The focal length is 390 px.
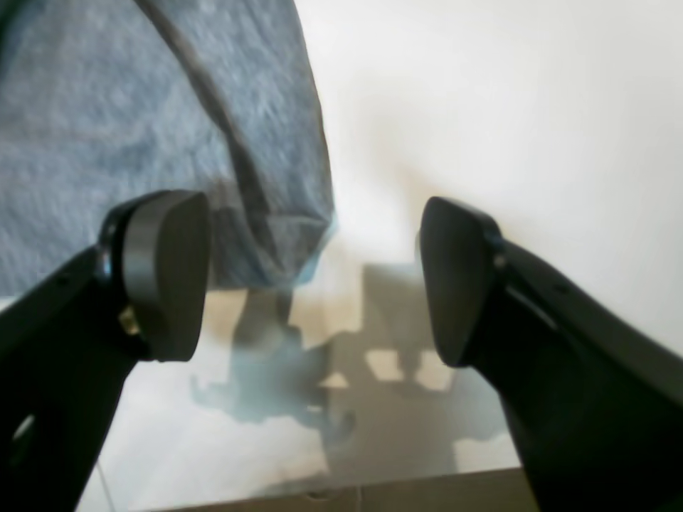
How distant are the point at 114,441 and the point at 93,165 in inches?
5.70

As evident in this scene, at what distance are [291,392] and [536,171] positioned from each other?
155 mm

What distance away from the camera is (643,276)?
7.46 inches

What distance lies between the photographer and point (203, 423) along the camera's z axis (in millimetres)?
199

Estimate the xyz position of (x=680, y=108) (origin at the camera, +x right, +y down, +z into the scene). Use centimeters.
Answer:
(14.5, -6.3, 17.7)

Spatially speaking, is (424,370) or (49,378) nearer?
(49,378)

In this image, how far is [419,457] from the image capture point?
0.669ft

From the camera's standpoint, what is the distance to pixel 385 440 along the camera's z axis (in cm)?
20.2

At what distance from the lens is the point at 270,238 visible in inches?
7.06

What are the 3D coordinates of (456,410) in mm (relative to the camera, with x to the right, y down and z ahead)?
(57, 77, 200)

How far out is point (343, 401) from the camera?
0.648ft

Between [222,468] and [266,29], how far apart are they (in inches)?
8.56

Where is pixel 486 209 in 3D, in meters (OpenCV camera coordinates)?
(0.065, -0.021, 0.182)

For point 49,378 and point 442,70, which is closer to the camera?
point 49,378

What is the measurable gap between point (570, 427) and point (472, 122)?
0.142m

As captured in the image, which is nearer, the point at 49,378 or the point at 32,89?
the point at 49,378

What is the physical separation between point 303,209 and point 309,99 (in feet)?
0.158

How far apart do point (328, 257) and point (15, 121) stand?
0.517 ft

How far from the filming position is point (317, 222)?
0.180 m

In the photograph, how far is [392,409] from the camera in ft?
0.653

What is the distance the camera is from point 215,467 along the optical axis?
0.204m
